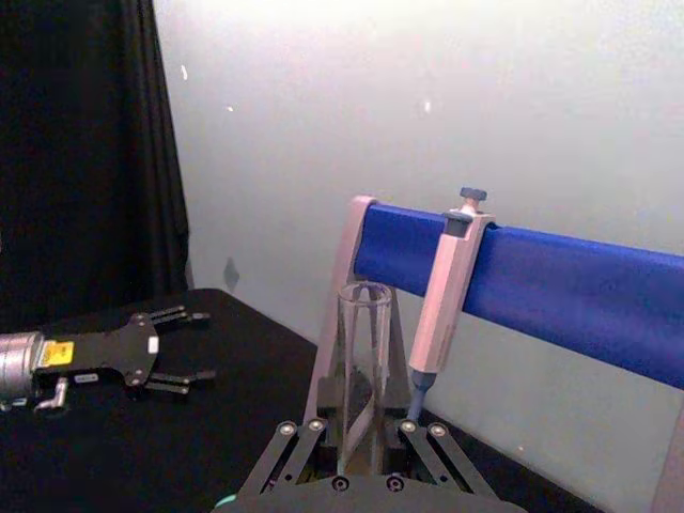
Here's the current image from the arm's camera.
The test tube at pixel (x=363, y=362) — depth? Roughly is fine. Reply in plain English. The camera is 13 cm from the test tube at pixel (x=363, y=362).
Identify the one closer to the camera: point (x=42, y=155) or point (x=60, y=498). Reply in plain English. It looks like point (x=60, y=498) is nearer.
I want to know how far point (x=519, y=337) is from the camera. Roughly is fine. Reply in plain English. Estimated at 42 cm.
how far is it point (x=28, y=242) to the test tube at pixel (x=363, y=362)
Roughly is fine. Reply in plain English. 95 cm
How far is point (x=60, y=498) from point (x=42, y=155)? Roughly is fine. Reply in plain English. Roughly 70 cm in a straight line.
depth from camera for point (x=245, y=366)
Roughly is fine. Reply in plain English. Point (x=245, y=366) sits about 62 cm away.
